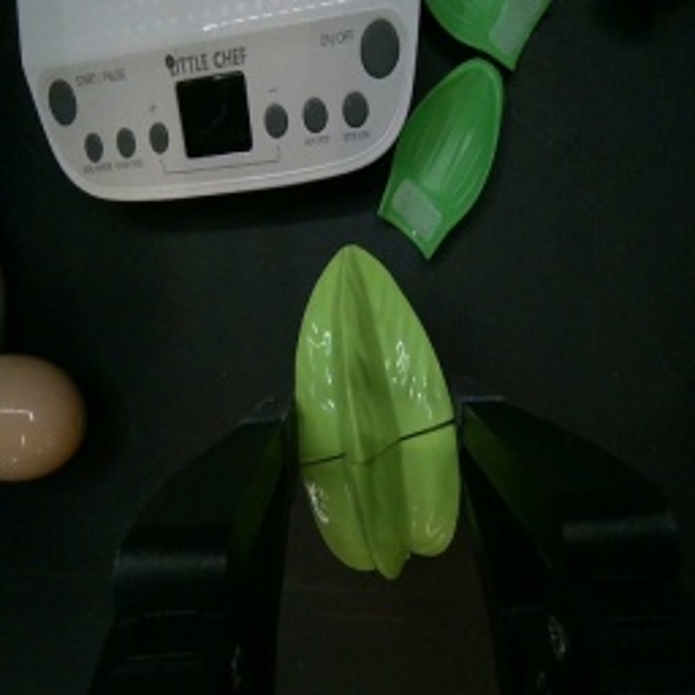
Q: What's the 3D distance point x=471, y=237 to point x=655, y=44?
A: ~7.4 centimeters
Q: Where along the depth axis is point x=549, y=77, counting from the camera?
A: ~14.7 centimeters
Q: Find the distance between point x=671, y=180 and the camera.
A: ~14.0 centimeters
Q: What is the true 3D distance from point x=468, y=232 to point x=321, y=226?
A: ~5.6 centimeters
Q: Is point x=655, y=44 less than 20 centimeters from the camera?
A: yep
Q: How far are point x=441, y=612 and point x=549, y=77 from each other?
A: ~15.6 centimeters
